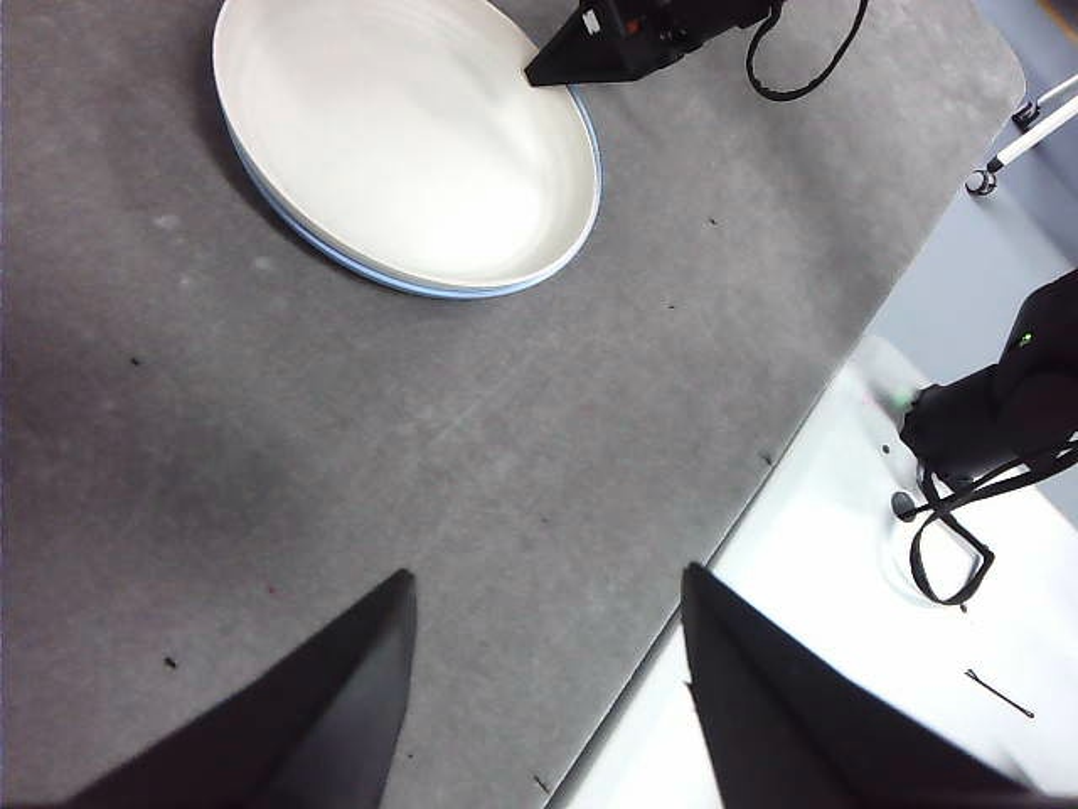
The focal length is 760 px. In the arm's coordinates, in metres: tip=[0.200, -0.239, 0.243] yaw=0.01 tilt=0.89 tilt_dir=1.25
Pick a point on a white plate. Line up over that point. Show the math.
White plate: pixel (403, 144)
Spot straight below the gripper: (346, 712)
Offset right in the image ≈ -0.006 m, ignoring height (the point only appears right of the landing spot because of the viewpoint)
Offset up in the image ≈ 0.281 m
Image right, in the arm's axes = (cos(yaw), sin(yaw)) = (cos(0.01), sin(0.01)) = (1.000, 0.010)
Image up, in the arm's axes = (-sin(yaw), cos(yaw)) = (-0.010, 1.000)
Move = offset right · image right + offset up · image up = -0.006 · (1.000, 0.010) + 0.281 · (-0.010, 1.000) = (-0.009, 0.281) m
New position = tip + move = (0.200, -0.239) + (-0.009, 0.281) = (0.191, 0.042) m
Length of the move = √((-0.009)² + 0.281²) = 0.281 m
Lined up already (within 0.02 m)? 0.281 ≥ 0.02, so no
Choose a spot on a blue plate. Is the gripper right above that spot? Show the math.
Blue plate: pixel (310, 236)
Spot straight below the gripper: (346, 712)
Offset right in the image ≈ -0.045 m
Offset up in the image ≈ 0.202 m
Image right, in the arm's axes = (cos(yaw), sin(yaw)) = (cos(0.01), sin(0.01)) = (1.000, 0.010)
Image up, in the arm's axes = (-sin(yaw), cos(yaw)) = (-0.010, 1.000)
Move = offset right · image right + offset up · image up = -0.045 · (1.000, 0.010) + 0.202 · (-0.010, 1.000) = (-0.047, 0.202) m
New position = tip + move = (0.200, -0.239) + (-0.047, 0.202) = (0.153, -0.037) m
Length of the move = √((-0.047)² + 0.202²) = 0.207 m
Lined up (within 0.02 m)? 0.207 ≥ 0.02, so no
